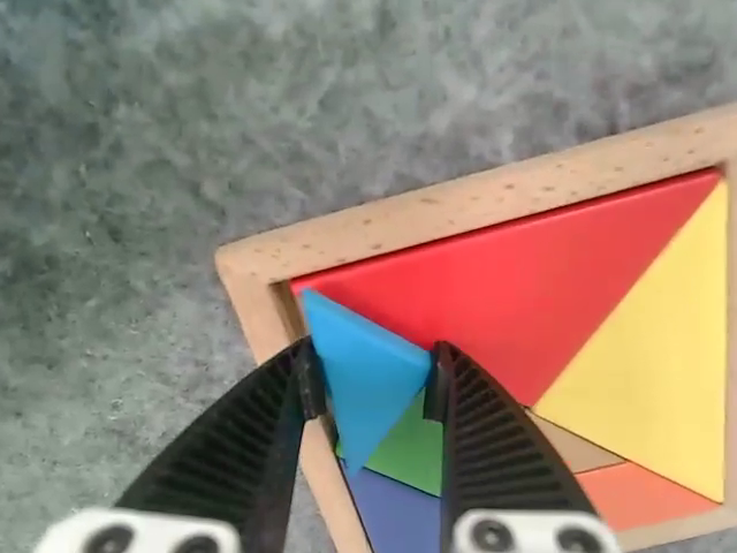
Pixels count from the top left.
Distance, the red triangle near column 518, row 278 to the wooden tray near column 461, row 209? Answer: 0.021 metres
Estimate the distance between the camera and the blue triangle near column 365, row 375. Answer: 0.115 metres
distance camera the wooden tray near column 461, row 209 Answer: 0.113 metres
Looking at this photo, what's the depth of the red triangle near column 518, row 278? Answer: 0.118 metres
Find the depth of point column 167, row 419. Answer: 0.136 metres
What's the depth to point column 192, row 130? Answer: 0.109 metres
